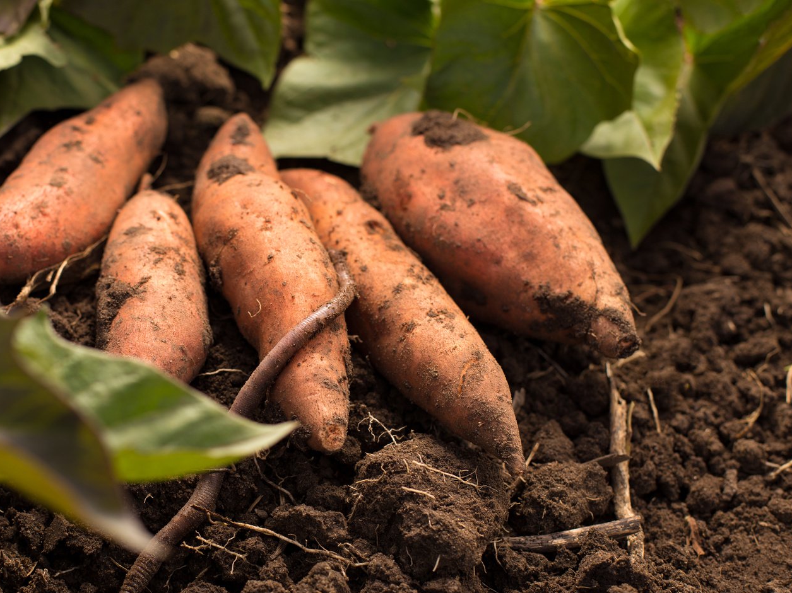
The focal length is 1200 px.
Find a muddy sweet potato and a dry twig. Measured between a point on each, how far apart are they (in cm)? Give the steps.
Muddy sweet potato: at (271, 272), depth ≈ 52.8 cm
Dry twig: at (623, 464), depth ≈ 53.4 cm
Difference across the image ≈ 17.8 cm
Depth difference = 53.4 - 52.8 = 0.6 cm
Distance = √(difference across the image² + depth difference²) = √(17.8² + 0.6²) = 17.8 cm
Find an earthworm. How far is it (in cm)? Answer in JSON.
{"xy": [238, 408], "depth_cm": 49.7}
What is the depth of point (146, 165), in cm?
62.5
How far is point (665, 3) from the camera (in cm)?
61.4
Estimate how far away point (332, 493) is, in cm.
49.0
